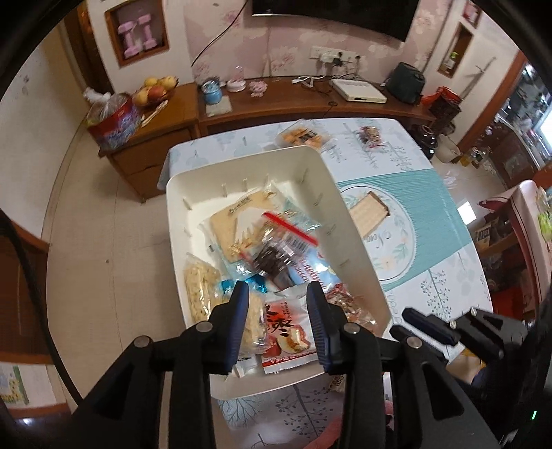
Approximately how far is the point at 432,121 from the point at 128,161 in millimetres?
2100

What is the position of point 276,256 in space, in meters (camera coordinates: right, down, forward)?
(0.003, 0.030, 0.286)

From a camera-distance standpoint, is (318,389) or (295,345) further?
(318,389)

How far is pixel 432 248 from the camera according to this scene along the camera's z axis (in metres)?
0.360

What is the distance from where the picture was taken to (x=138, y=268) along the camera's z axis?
0.940 meters

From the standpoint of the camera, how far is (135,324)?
826mm

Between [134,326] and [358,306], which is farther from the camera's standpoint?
[134,326]

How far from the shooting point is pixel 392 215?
0.383 m

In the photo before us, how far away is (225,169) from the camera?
31.6cm

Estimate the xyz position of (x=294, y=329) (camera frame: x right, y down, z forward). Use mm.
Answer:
(24, 112, 232)

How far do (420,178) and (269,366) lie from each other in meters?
0.529

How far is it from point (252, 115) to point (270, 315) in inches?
38.45

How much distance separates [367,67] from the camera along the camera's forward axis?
1086 mm

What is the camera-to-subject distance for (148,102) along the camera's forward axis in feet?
2.313

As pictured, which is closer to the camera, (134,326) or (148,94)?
(148,94)

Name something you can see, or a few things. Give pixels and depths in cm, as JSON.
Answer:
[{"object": "wooden sideboard", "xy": [276, 104], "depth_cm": 95.3}, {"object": "white bin", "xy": [348, 221], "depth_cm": 28.2}, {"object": "wafer pack", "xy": [367, 212], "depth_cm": 36.3}, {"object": "small wrapped snack", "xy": [371, 135], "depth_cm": 43.9}, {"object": "cookie tray", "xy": [304, 136], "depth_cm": 39.9}]

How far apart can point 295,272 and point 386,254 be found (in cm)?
18.9

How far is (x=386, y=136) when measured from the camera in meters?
0.483
